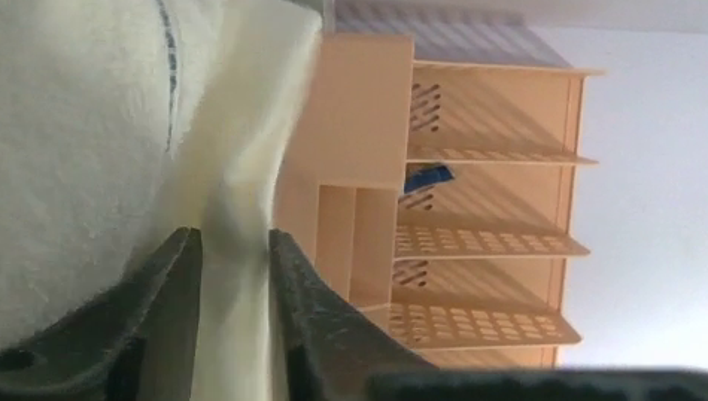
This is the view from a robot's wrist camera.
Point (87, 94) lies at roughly 4.0 inches from the camera.
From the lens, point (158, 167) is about 4.8 inches away.
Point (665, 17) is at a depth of 22.9 inches.
